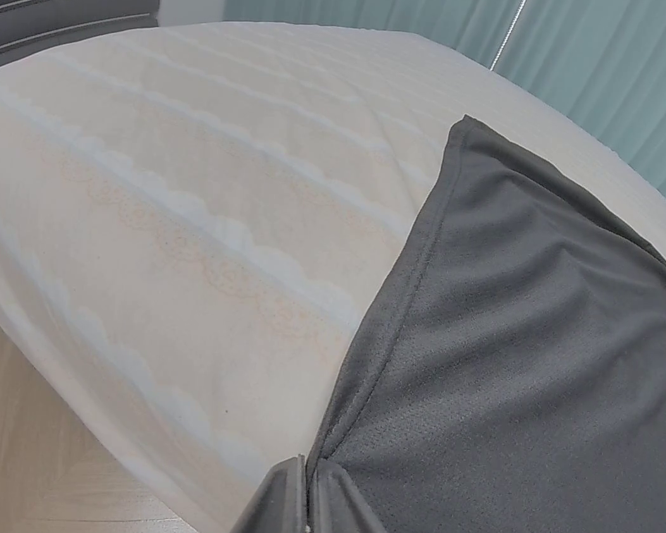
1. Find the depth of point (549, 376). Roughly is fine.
Approximately 14 centimeters.
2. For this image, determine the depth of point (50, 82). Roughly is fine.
Approximately 21 centimeters.
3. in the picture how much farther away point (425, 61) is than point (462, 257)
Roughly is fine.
Approximately 51 centimeters.
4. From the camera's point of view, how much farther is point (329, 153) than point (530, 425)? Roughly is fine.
Approximately 10 centimeters.
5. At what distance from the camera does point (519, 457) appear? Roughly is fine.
Approximately 11 centimeters.
